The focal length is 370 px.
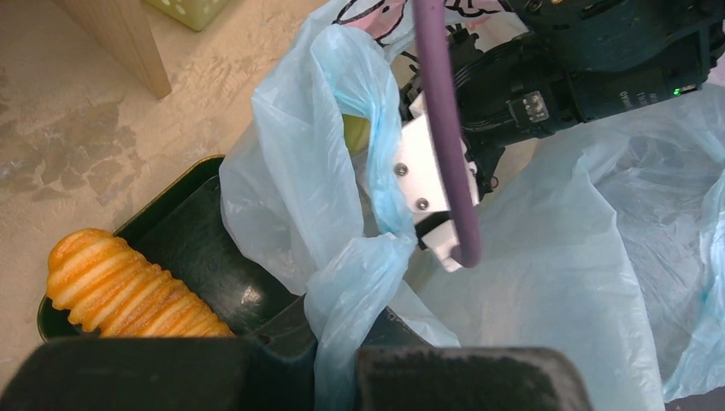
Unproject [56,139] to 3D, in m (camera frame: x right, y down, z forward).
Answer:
(-0.251, -0.055, 0.292)

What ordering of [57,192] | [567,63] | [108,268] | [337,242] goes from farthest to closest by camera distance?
[57,192] → [108,268] → [567,63] → [337,242]

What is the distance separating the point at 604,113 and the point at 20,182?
396mm

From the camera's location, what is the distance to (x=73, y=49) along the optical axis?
0.314 m

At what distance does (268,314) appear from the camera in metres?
0.302

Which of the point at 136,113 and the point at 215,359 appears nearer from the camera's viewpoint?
the point at 215,359

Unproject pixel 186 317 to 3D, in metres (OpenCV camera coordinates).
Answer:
(-0.125, 0.074, 0.251)

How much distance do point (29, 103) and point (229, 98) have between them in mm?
153

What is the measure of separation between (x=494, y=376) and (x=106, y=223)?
335mm

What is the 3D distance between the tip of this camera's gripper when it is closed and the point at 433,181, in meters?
0.050

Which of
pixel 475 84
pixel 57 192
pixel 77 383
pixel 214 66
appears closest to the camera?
pixel 77 383

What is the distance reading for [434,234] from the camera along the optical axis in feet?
0.554

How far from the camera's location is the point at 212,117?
0.334 meters

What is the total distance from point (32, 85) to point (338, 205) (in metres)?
0.341

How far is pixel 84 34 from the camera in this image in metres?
0.320

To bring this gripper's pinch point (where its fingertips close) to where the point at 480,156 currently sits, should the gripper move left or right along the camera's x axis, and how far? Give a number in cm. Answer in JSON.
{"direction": "right", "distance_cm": 7.4}

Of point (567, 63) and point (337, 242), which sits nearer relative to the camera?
point (337, 242)

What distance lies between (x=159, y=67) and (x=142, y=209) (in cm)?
11.5

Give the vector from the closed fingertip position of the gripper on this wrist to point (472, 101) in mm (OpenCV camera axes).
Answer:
(66, -84, 55)

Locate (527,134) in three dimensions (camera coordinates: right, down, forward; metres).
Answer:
(0.089, -0.041, 0.205)

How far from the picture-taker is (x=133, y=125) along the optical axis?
0.312 meters

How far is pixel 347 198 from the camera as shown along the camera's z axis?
10.8 cm

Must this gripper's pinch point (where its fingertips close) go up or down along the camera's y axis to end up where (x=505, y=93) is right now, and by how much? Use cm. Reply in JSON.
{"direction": "up", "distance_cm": 8.4}

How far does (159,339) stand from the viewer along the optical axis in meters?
0.034

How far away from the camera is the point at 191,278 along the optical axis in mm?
292

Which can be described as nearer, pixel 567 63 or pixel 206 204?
pixel 567 63

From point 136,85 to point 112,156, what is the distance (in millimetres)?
69
